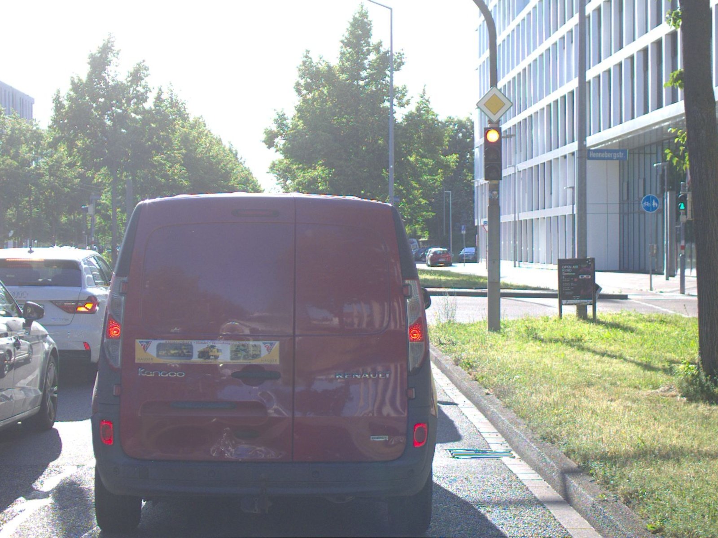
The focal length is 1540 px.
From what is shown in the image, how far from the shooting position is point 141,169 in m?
70.9

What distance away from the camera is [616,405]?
1281cm

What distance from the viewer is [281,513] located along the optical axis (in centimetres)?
748

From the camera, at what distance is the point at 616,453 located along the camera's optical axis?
10268 millimetres

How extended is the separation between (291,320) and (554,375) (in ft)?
29.0

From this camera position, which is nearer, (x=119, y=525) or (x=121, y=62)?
(x=119, y=525)

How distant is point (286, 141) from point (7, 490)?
199 feet

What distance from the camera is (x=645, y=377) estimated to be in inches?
647

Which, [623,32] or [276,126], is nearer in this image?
[276,126]

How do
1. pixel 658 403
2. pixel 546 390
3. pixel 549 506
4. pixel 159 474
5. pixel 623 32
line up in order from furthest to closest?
pixel 623 32
pixel 546 390
pixel 658 403
pixel 549 506
pixel 159 474

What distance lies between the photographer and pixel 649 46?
68.1 metres

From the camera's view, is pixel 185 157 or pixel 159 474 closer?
pixel 159 474

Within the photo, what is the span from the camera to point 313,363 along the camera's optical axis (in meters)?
7.45

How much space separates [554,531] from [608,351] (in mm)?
11353

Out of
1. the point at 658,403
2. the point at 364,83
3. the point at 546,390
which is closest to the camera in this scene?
the point at 658,403

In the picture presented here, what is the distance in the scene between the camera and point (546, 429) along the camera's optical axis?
462 inches

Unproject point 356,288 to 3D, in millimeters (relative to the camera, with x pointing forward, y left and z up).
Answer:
(7511, 11, -94)

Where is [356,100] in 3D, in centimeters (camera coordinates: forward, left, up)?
(6616, 12, 720)

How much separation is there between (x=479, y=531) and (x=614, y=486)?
3.79 feet

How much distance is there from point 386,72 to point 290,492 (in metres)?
61.4

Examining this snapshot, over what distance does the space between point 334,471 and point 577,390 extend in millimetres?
6970

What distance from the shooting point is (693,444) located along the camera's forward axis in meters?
10.6

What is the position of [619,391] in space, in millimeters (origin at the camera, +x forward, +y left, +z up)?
(14511, -2456, -1142)
